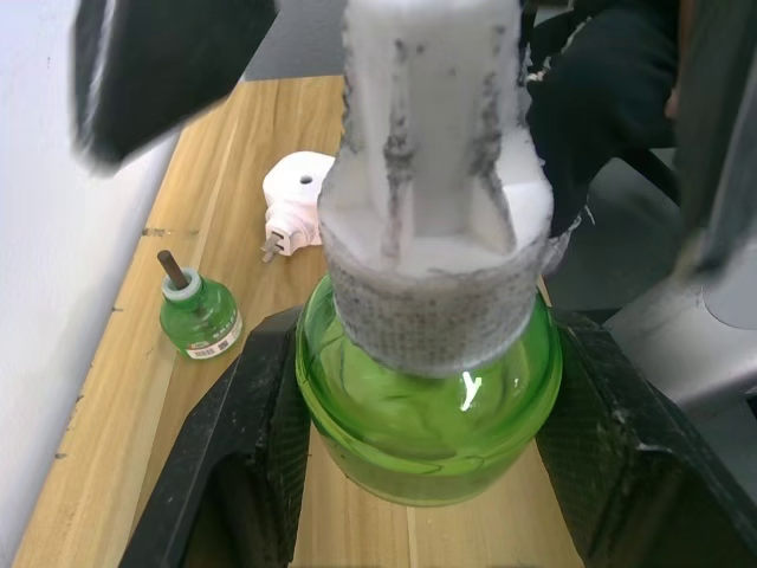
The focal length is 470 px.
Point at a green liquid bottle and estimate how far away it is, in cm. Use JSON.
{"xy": [424, 443], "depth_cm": 6.4}
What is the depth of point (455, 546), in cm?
20.9
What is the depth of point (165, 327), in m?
0.264
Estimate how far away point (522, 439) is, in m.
0.068
